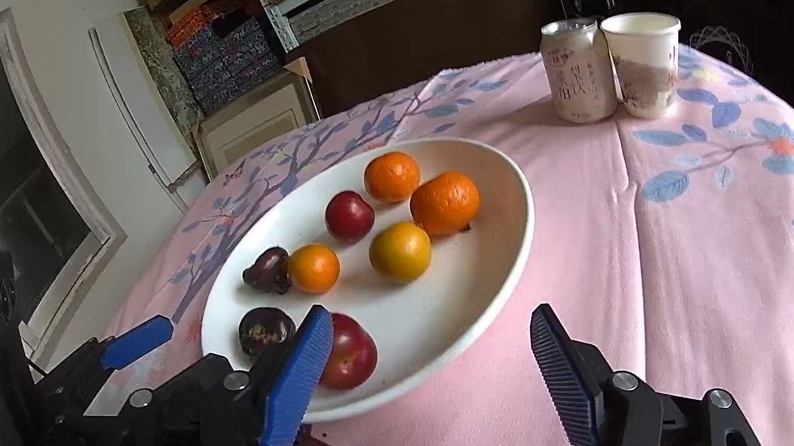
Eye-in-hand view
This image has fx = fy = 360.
Operator: If the image were rotated by 180 degrees, would the paper cup lie to the right or left of the yellow fruit at (400, 251)?
(A) left
(B) right
Robot: A
Operator: Going to the yellow fruit at (400, 251) after the paper cup, would the gripper head left or right?
(A) right
(B) left
Robot: B
